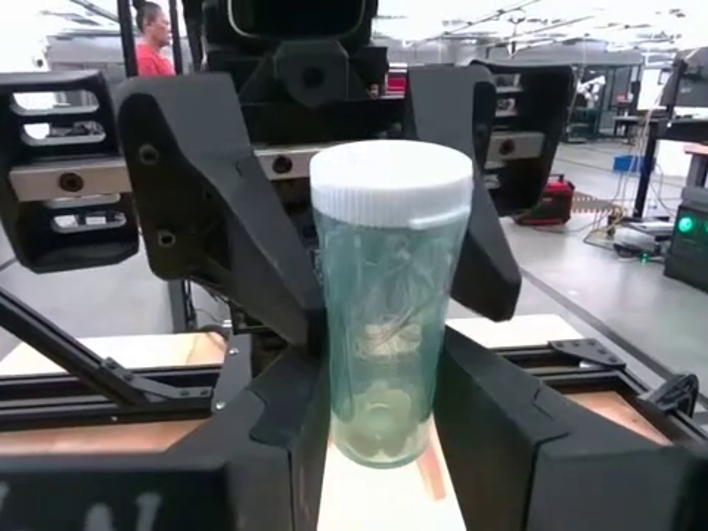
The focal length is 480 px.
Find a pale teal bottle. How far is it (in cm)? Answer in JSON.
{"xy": [393, 185], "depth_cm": 7.2}
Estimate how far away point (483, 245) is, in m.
0.103
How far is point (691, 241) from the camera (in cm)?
317.4
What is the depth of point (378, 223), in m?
0.074
